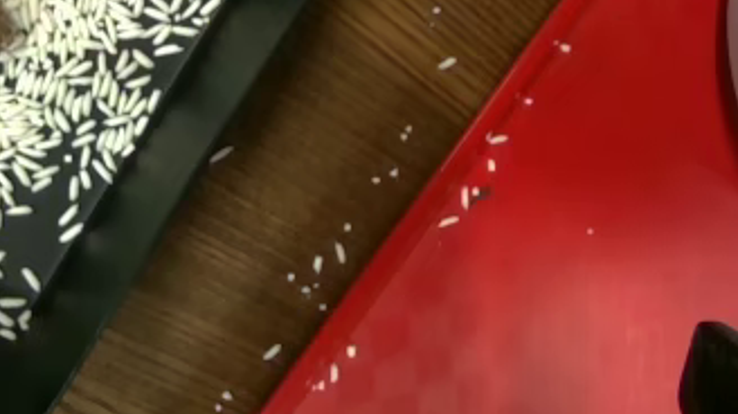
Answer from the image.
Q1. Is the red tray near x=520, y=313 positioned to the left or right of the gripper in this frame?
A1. right

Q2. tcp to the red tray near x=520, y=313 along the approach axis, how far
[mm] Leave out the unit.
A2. 105

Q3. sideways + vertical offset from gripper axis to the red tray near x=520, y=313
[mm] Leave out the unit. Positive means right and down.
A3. [59, 87]

